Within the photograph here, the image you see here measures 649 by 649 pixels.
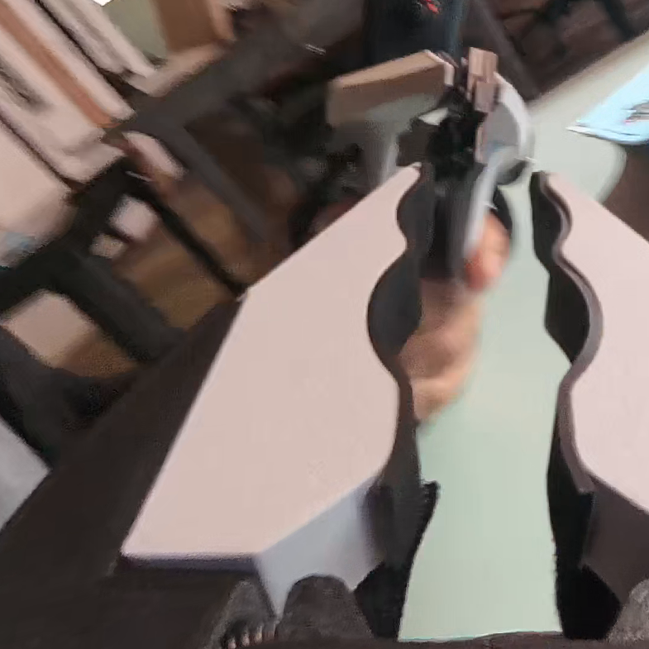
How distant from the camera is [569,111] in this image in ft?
1.387

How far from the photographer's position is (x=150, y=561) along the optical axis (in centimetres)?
7.2

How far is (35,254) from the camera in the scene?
1.619 meters

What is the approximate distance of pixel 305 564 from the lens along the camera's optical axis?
7.1 cm

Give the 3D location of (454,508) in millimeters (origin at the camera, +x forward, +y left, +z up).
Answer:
(247, -49, -65)

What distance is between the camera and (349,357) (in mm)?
89

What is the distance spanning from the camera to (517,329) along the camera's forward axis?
0.293 metres

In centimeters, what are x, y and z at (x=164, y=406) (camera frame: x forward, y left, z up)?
(8.7, 1.7, -0.9)

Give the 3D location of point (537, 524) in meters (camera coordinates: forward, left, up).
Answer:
(0.215, -0.070, -0.064)

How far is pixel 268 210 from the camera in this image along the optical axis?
287.7cm

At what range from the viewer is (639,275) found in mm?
93

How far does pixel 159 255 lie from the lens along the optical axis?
5.039 meters
